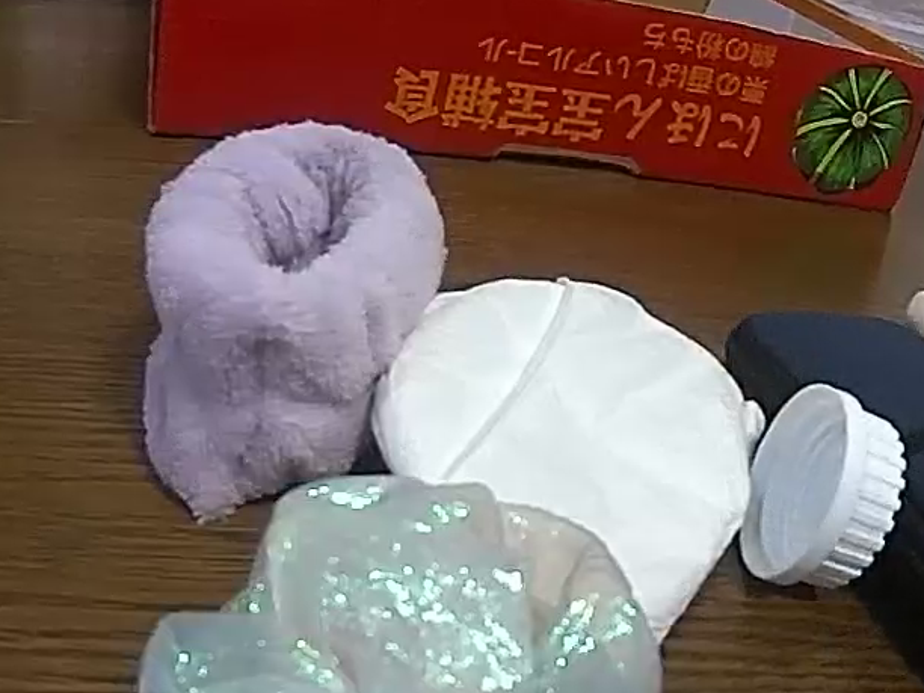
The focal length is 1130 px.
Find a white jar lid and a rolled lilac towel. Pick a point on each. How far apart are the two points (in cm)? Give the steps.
White jar lid: pixel (825, 483), depth ≈ 20.6 cm
Rolled lilac towel: pixel (281, 310), depth ≈ 19.1 cm
Gap across the image ≈ 10.7 cm
Depth gap = 20.6 − 19.1 = 1.5 cm
Distance = √(gap across the image² + depth gap²) = √(10.7² + 1.5²) = 10.8 cm
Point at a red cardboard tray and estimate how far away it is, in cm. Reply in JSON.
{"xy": [523, 83], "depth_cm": 40.8}
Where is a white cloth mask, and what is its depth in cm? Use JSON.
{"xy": [553, 400], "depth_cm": 22.4}
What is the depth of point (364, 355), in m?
0.204
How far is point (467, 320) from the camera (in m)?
0.231
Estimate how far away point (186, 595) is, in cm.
19.8
